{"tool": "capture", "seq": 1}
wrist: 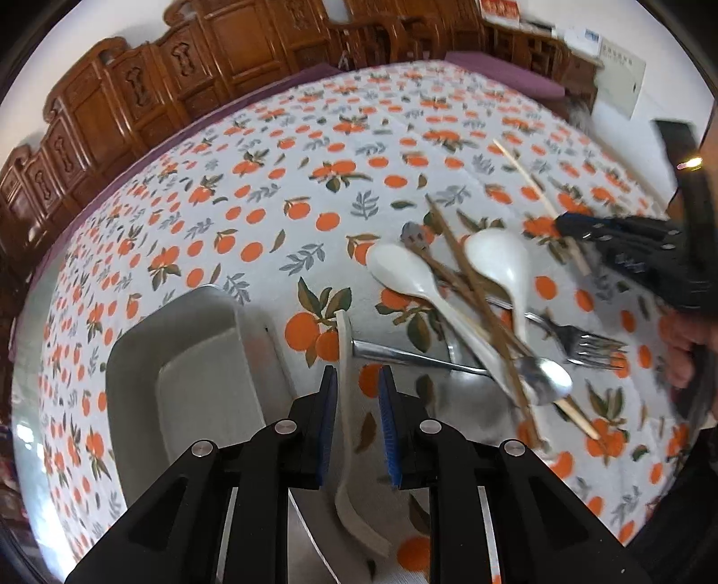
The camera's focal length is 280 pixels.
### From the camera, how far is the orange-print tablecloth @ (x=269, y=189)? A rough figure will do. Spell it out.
Two hundred sixty-three millimetres

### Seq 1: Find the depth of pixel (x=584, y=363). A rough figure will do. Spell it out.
One hundred forty-three millimetres

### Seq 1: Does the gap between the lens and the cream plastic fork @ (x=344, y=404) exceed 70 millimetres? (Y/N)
Y

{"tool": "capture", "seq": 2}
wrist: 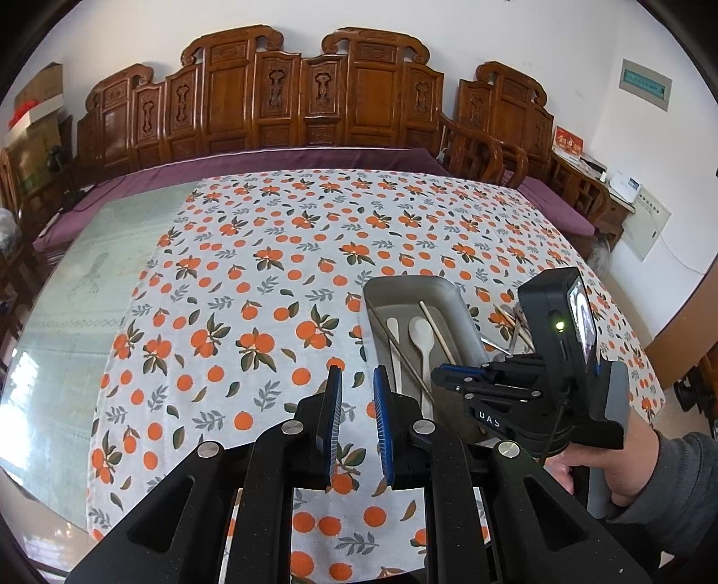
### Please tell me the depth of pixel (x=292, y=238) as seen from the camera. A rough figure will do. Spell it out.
Four hundred fifty-seven millimetres

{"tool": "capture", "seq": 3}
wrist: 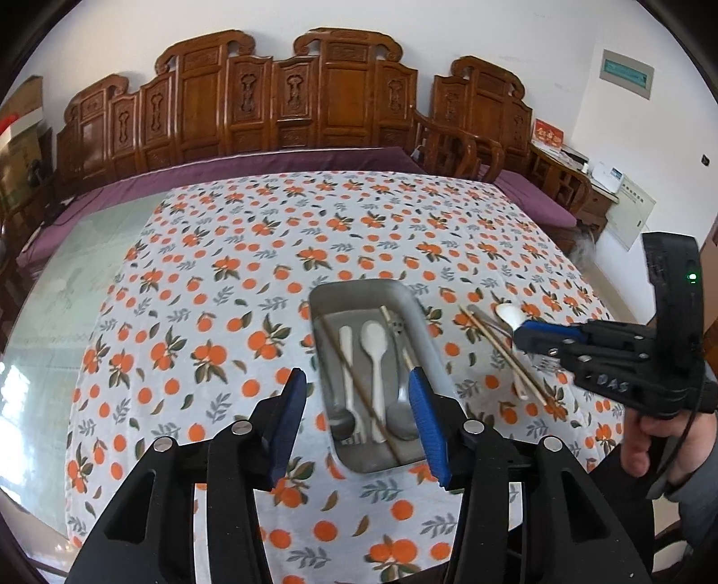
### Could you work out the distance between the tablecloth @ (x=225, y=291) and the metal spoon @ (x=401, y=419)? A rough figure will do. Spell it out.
Two hundred ninety-one millimetres

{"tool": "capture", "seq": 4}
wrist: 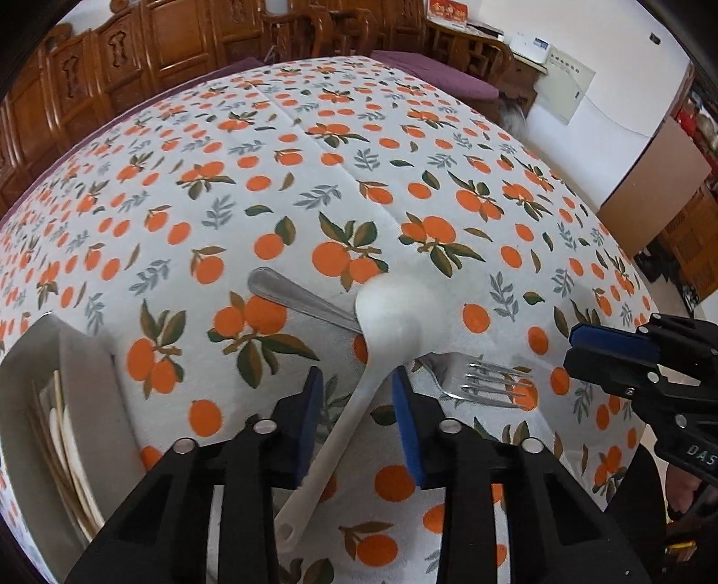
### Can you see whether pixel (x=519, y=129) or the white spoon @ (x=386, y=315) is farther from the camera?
Pixel (x=519, y=129)

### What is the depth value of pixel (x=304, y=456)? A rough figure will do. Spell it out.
Seventy-four millimetres

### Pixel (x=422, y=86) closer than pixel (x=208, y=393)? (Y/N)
N

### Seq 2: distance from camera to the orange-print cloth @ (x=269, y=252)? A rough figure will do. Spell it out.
Four hundred twenty-eight millimetres

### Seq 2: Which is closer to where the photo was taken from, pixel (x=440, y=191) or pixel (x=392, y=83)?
Pixel (x=440, y=191)

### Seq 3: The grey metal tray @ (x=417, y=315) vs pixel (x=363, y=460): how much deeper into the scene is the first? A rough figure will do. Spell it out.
Seventy-seven millimetres

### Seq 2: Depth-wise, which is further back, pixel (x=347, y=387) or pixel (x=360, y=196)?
Pixel (x=360, y=196)

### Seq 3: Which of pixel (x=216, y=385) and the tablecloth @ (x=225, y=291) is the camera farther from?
The tablecloth @ (x=225, y=291)

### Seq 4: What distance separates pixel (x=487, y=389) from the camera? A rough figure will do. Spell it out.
One hundred forty-eight millimetres

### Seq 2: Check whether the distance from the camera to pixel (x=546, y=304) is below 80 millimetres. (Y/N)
N

